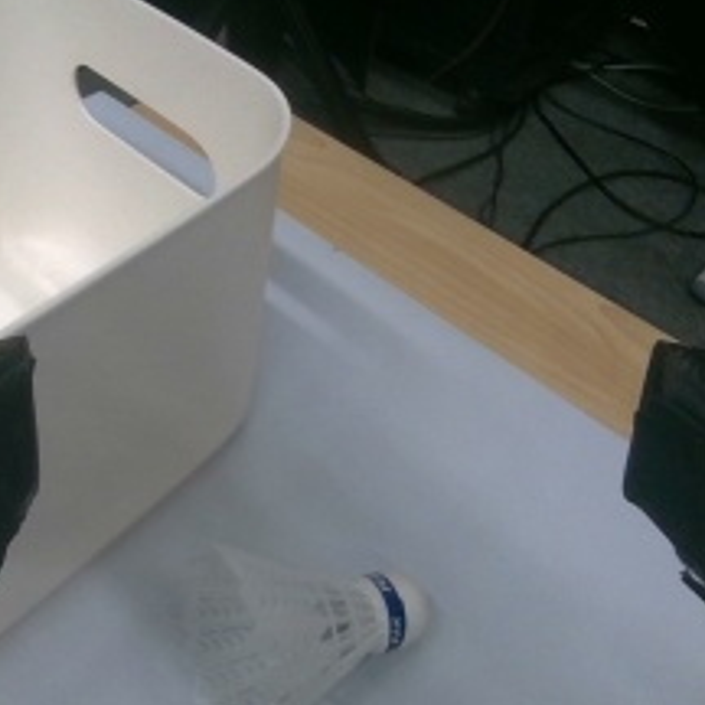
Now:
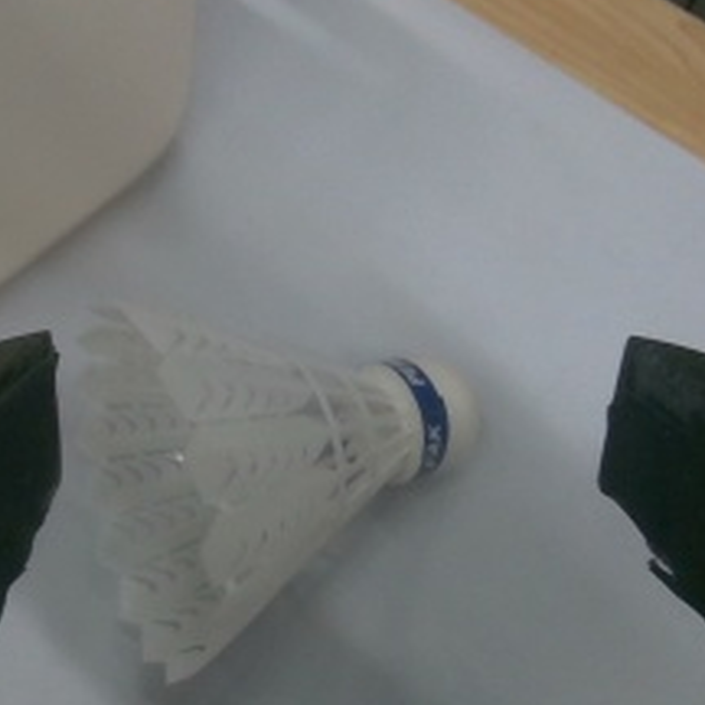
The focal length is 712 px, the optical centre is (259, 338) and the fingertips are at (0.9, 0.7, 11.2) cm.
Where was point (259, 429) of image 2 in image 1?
[288, 617]
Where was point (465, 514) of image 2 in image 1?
[425, 673]
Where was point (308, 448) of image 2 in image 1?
[316, 632]
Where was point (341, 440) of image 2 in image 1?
[337, 627]
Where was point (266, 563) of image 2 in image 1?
[293, 701]
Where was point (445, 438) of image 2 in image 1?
[404, 625]
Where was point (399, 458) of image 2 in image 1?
[375, 638]
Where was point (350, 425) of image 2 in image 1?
[343, 618]
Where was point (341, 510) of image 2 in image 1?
[337, 672]
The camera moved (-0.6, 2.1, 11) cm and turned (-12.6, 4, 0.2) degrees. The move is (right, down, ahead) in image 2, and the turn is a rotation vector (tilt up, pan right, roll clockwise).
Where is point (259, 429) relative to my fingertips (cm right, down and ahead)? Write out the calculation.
In image 1: (288, 617)
Lens distortion: small, but the shift is too small to rely on once the turn is undone
Estimated depth ≈ 12.3 cm
Right of the camera = (x − centre x) × depth ÷ focal length = (259 − 259) × 12.3 ÷ 712 = 0.0 cm
Down from the camera = (y − centre y) × depth ÷ focal length = (429 − 338) × 12.3 ÷ 712 = 1.6 cm
From the fingertips = (right, down, depth) − fingertips = (0.0, 1.6, 12.3) − (0.9, 0.7, 11.2) = (-0.9, 0.9, 1.1) cm
Would the fingertips close on that exact spot? maybe
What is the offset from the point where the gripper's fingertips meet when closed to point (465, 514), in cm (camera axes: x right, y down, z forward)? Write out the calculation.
In image 1: (425, 673)
Lens distortion: small
With the camera's turn undone = (425, 673) rotated by (12.6, -4, -0.2) degrees = (364, 494)
Parallax in x = 364 − 465 = -101 px
Pixels from centre = 364 − 259 = 105 px
Depth = (focal length × move right − pixels from centre × move ahead) ÷ parallax = (712 × (-0.6) − 105 × 11) ÷ (-101) = (-427.2 − 1155) ÷ (-101) = -1582.2 ÷ (-101) = 15.7 cm
Right of the camera = (x − centre x) × depth ÷ focal length = (465 − 259) × 15.7 ÷ 712 = 4.5 cm
Down from the camera = (y − centre y) × depth ÷ focal length = (514 − 338) × 15.7 ÷ 712 = 3.9 cm
From the fingertips = (right, down, depth) − fingertips = (4.5, 3.9, 15.7) − (0.9, 0.7, 11.2) = (3.6, 3.2, 4.5) cm
Would the fingertips close on that exact spot? no
